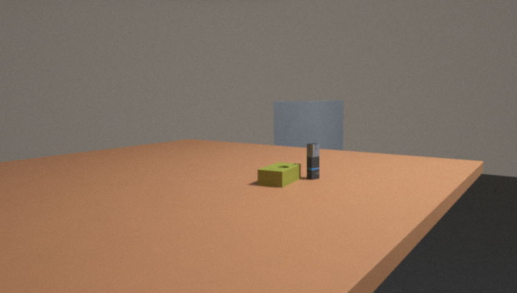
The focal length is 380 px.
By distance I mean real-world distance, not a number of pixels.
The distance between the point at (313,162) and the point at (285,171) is 3.1 inches.
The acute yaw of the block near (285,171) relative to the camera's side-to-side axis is 62 deg.
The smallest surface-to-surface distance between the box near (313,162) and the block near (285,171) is 0.5 inches.
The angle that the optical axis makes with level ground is 7 deg.
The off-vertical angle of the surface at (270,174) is 0 deg.
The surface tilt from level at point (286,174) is 89 deg.
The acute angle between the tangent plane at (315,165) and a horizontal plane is 90 deg.
